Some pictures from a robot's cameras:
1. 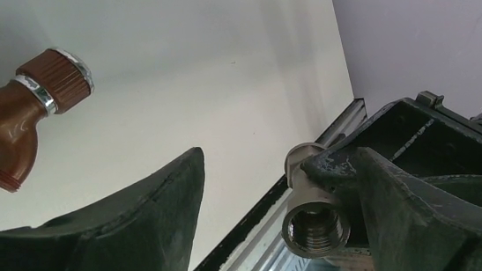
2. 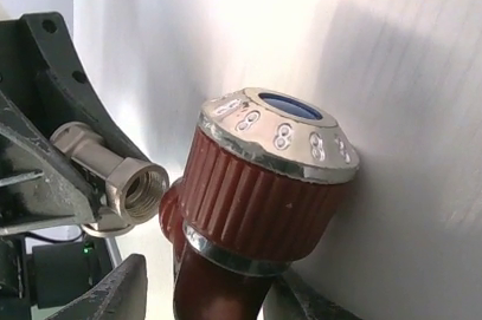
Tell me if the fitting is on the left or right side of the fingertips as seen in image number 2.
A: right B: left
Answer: B
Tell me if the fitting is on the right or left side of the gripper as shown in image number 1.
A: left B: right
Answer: B
